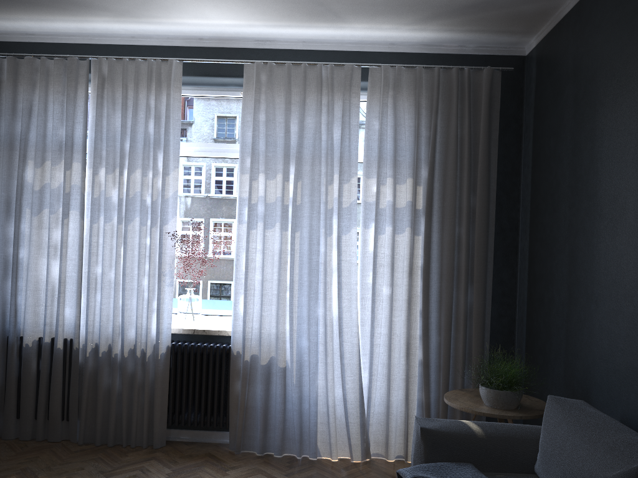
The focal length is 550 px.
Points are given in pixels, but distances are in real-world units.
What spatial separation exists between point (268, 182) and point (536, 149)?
186 cm

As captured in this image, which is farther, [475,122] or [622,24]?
[475,122]

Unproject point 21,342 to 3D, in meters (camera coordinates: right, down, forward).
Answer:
(-2.16, 0.68, 4.00)

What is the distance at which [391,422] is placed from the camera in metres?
3.85

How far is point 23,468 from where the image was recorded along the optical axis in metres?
3.49

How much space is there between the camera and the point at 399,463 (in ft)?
12.5

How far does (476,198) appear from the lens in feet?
12.8

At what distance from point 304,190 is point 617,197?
6.56ft

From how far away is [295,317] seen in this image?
12.7ft

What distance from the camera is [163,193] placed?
3.92 m

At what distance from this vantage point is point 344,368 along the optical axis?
3827 millimetres

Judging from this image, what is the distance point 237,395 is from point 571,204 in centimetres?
253

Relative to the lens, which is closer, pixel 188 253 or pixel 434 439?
pixel 434 439

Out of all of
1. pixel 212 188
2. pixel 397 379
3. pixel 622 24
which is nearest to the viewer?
pixel 622 24

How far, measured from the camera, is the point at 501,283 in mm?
4054

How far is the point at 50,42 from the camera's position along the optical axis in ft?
13.7

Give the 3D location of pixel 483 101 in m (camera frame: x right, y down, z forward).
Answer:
(1.15, -1.02, 3.86)

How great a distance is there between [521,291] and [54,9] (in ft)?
12.4

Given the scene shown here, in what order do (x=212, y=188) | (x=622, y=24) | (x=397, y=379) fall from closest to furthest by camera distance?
(x=622, y=24) < (x=397, y=379) < (x=212, y=188)

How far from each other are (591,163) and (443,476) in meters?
1.79

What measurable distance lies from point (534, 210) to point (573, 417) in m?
1.76

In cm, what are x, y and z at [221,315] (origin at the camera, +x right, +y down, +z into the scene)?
(-76, 53, 433)

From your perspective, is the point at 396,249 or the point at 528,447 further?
the point at 396,249
